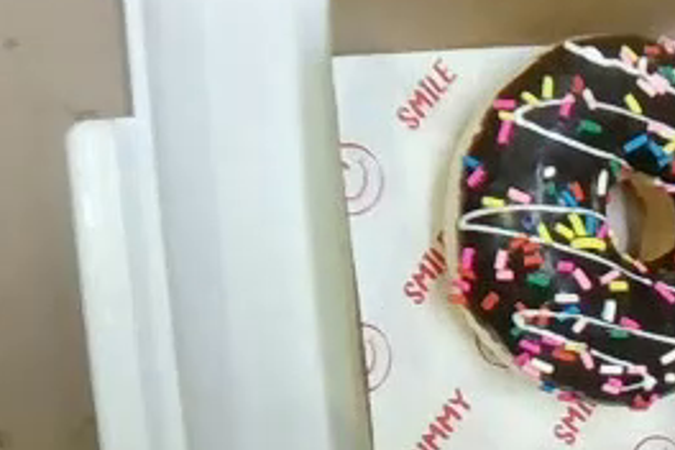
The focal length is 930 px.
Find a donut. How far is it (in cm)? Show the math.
Pixel: (609, 116)
Endpoints: (598, 399), (634, 37)
Span in the image = √((634 − 598)² + (399 − 37)²) = 364 px
Physical span ≈ 8.4 cm
Depth = focal length × physical span / span in the image = 930 × 8.4 / 364 = 21.5 cm
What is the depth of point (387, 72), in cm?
21.1
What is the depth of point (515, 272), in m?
0.199
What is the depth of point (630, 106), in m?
0.200
